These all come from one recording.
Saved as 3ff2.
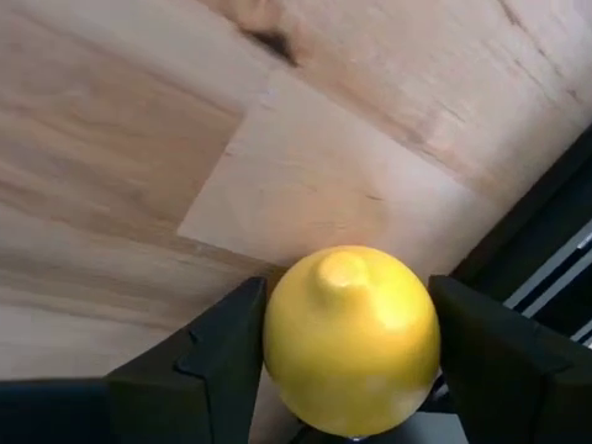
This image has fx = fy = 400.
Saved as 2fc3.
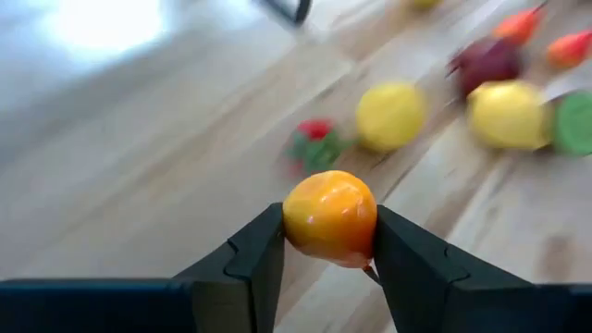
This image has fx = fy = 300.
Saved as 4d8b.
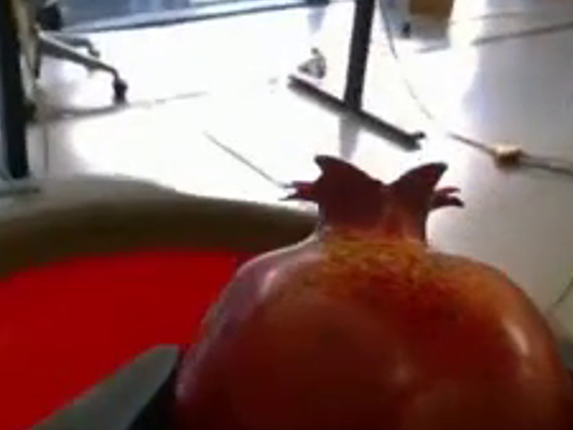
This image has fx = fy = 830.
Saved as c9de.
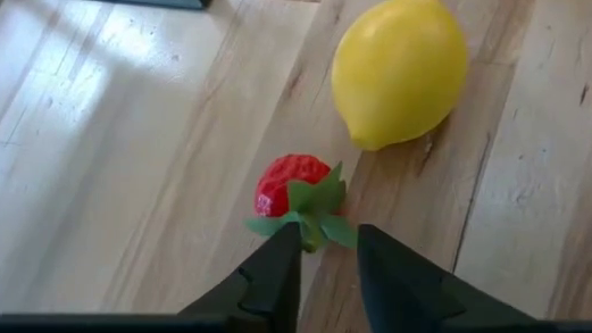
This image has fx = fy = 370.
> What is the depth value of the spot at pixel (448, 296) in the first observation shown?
0.089 meters from the camera.
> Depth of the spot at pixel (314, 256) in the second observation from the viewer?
0.093 meters or so.
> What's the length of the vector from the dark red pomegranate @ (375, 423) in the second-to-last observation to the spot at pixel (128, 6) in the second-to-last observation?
Close to 3.941 meters.
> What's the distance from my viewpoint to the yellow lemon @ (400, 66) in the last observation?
0.116 meters, roughly.
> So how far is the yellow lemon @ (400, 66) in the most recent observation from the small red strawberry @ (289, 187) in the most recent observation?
The distance is about 0.051 meters.
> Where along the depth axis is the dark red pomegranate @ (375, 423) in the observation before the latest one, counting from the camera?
I'd estimate 0.076 meters.
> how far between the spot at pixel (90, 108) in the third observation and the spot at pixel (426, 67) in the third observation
My estimate is 1.580 meters.
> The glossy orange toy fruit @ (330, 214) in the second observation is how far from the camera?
About 0.085 meters from the camera.
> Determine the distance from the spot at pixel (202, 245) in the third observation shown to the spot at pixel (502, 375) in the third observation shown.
About 0.186 meters, straight-line.
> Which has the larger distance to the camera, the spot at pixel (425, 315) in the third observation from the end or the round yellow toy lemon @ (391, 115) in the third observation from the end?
It would be the round yellow toy lemon @ (391, 115) in the third observation from the end.
